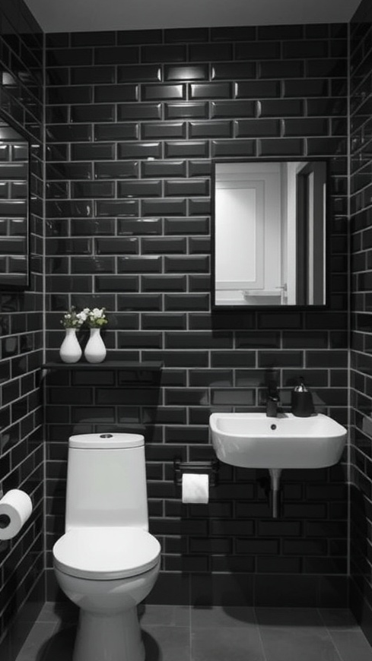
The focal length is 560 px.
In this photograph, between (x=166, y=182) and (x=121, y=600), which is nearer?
(x=121, y=600)

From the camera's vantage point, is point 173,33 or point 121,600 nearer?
point 121,600

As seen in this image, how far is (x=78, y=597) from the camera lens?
2.04 meters

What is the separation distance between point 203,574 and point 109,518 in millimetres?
580

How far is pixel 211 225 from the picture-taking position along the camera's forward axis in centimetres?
263

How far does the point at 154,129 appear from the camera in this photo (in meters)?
2.65

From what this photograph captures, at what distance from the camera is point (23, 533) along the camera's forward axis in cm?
241

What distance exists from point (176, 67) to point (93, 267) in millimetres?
1030

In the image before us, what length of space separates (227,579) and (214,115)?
86.5 inches

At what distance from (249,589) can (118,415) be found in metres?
1.03

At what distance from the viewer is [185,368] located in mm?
2696

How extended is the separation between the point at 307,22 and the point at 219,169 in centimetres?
81

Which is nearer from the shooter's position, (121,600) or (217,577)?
(121,600)

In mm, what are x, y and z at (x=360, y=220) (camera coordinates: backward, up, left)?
(-2508, 492, -778)

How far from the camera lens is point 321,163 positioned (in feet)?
8.64

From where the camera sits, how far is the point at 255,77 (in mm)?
2634

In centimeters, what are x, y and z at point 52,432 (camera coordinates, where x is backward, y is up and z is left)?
(-273, -50, 65)

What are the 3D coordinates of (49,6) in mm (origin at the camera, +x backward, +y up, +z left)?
(-2415, 1427, 599)

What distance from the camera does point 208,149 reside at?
8.69 feet

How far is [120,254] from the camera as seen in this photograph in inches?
106

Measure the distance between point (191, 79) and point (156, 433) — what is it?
170 cm
